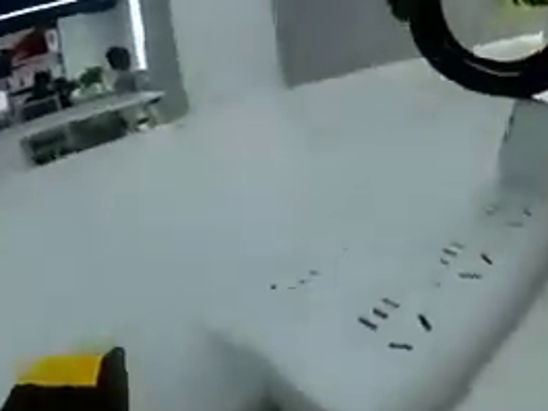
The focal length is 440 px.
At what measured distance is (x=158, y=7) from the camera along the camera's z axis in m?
2.592

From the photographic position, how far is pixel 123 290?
26.2 cm

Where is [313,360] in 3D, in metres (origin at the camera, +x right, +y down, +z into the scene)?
(0.011, 0.051, 0.137)

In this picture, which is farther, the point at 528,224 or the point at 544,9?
the point at 544,9

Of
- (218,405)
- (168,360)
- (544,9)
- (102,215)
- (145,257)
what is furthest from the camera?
(544,9)

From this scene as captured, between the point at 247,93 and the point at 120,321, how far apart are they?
8.928 feet

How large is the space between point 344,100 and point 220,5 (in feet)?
7.407

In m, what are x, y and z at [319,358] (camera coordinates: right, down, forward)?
(0.013, 0.051, 0.138)

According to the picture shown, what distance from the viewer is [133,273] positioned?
279 mm

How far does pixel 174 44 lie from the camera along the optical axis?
2549 millimetres

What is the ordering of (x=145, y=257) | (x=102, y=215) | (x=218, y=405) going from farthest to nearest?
(x=102, y=215) → (x=145, y=257) → (x=218, y=405)

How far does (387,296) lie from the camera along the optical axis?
6.22 inches

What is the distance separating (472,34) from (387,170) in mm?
2271

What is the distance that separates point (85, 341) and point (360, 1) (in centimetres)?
293.5

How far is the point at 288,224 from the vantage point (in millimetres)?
303

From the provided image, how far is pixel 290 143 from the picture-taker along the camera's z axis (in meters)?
0.493

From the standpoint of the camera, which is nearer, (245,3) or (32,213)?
(32,213)

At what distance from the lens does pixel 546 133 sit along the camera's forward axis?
183 millimetres

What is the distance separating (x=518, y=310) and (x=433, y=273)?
4.5 centimetres

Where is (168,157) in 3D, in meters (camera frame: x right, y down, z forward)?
(-0.138, -0.058, 0.553)

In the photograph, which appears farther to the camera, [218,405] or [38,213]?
[38,213]

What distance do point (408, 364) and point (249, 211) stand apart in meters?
0.218

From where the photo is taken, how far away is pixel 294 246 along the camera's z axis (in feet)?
0.892
